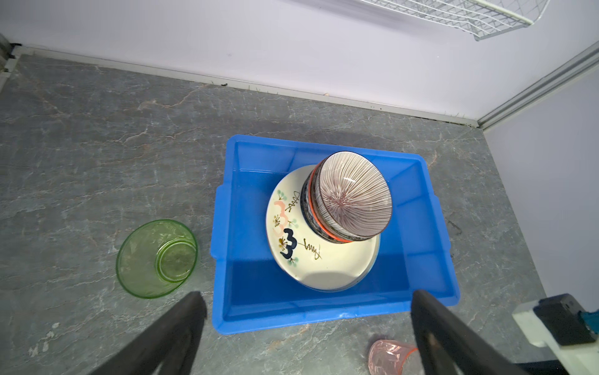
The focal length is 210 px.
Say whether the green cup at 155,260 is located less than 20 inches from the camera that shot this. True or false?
true
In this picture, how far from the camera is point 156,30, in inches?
15.3
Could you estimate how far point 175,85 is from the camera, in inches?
17.0
